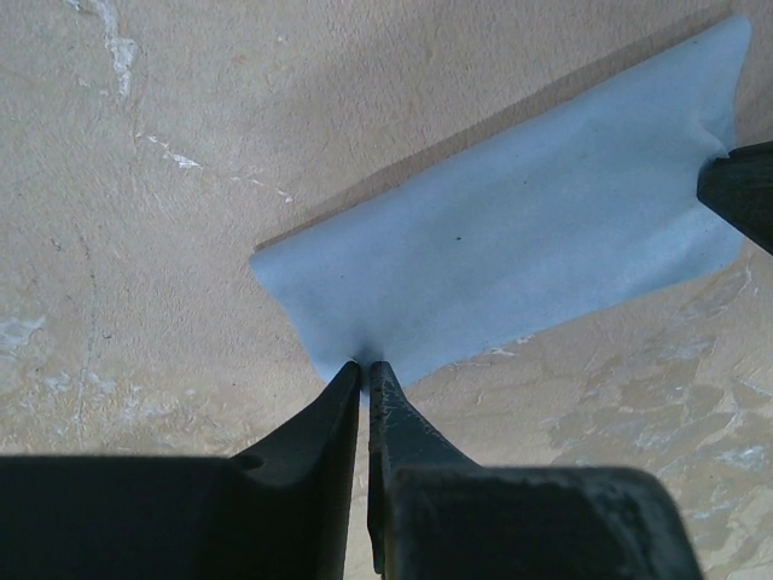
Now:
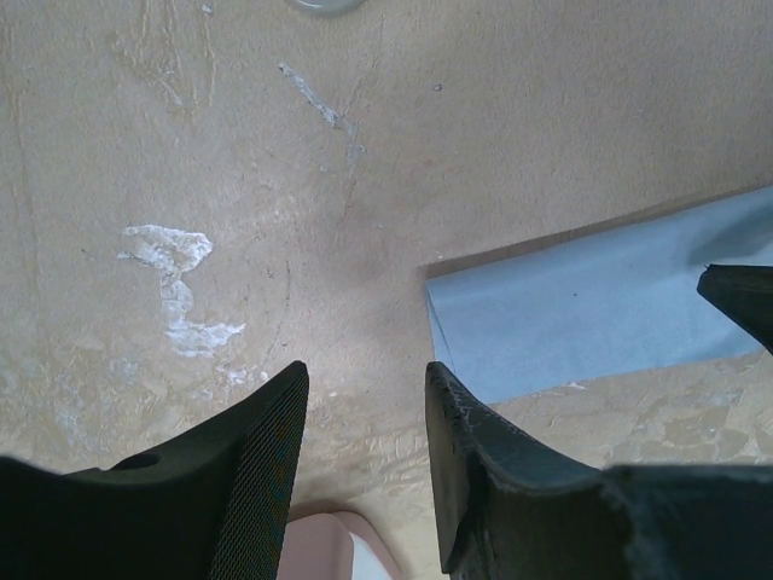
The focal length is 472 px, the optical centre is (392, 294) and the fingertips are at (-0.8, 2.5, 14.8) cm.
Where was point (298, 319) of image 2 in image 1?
[116, 302]
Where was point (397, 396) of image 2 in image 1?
[274, 386]
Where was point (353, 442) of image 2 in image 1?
[232, 445]
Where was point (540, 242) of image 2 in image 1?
[422, 159]
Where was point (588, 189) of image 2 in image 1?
[485, 80]
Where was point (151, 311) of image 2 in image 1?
out of view
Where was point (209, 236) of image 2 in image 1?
out of view
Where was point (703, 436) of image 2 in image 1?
[668, 396]
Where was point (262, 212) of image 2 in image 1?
[14, 155]
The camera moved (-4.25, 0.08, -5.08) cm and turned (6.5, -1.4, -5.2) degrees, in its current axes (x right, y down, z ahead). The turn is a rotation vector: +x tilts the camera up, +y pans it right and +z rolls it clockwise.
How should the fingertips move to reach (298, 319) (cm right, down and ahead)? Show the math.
Match in image 1: (116, 302)
Lens distortion: small
With the camera's turn undone = (116, 302) rotated by (-6.5, 1.4, 5.2) degrees = (128, 331)
Disparity in x = 128 - 298 = -170 px
Pixels from centre = 128 - 392 = -264 px
Depth = (focal length * move right - pixels from centre * move ahead) / disparity = (472 * (-4.25) - (-264) * (-5.08)) / (-170) = (-2006 - 1341.12) / (-170) = -3347.12 / (-170) = 19.7 cm
Right of the camera = (x - centre x) * depth / focal length = (298 - 392) * 19.7 / 472 = -3.9 cm
Down from the camera = (y - centre y) * depth / focal length = (319 - 294) * 19.7 / 472 = 1.0 cm
From the fingertips = (right, down, depth) - fingertips = (-3.9, 1.0, 19.7) - (-0.8, 2.5, 14.8) = (-3.1, -1.5, 4.9) cm
Between the fingers? no
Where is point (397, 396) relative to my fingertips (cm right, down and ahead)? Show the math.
Match in image 1: (274, 386)
Lens distortion: small
With the camera's turn undone = (274, 386) rotated by (-6.5, 1.4, 5.2) degrees = (273, 431)
Disparity in x = 273 - 397 = -124 px
Pixels from centre = 273 - 392 = -119 px
Depth = (focal length * move right - pixels from centre * move ahead) / disparity = (472 * (-4.25) - (-119) * (-5.08)) / (-124) = (-2006 - 604.52) / (-124) = -2610.52 / (-124) = 21.1 cm
Right of the camera = (x - centre x) * depth / focal length = (397 - 392) * 21.1 / 472 = 0.2 cm
Down from the camera = (y - centre y) * depth / focal length = (396 - 294) * 21.1 / 472 = 4.6 cm
From the fingertips = (right, down, depth) - fingertips = (0.2, 4.6, 21.1) - (-0.8, 2.5, 14.8) = (1.0, 2.1, 6.3) cm
Between the fingers? no
